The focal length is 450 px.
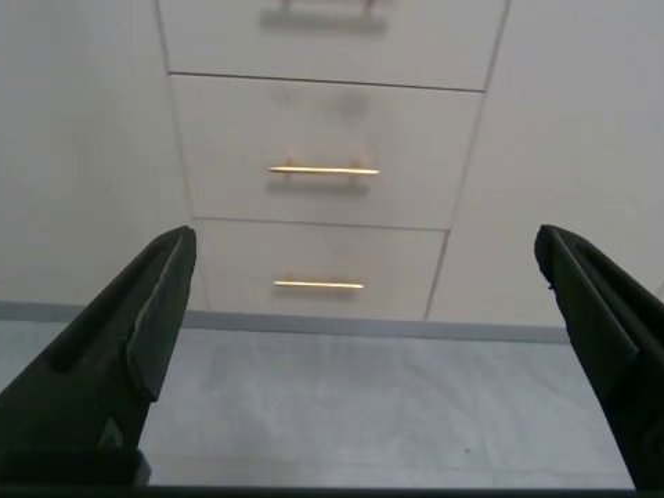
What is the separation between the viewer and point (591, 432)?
2.510 feet

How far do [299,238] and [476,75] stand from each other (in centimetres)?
33.5

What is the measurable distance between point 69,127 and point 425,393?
2.272 ft

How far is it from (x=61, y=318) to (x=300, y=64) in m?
0.723

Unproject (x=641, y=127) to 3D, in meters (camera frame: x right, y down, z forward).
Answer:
(0.399, -0.157, 0.580)

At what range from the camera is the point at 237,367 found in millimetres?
841

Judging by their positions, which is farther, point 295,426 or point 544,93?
point 295,426

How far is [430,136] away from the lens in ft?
1.943

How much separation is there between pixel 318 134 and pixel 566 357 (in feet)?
2.180

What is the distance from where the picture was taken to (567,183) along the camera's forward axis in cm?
63.2

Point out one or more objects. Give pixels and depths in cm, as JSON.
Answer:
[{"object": "drawers", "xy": [324, 152], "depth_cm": 61.0}]

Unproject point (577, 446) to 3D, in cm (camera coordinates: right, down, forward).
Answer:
(40.7, 32.7, 74.4)

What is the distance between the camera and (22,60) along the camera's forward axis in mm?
547

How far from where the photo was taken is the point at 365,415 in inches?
30.35

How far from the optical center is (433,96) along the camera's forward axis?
559 mm

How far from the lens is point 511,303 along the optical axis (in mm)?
779
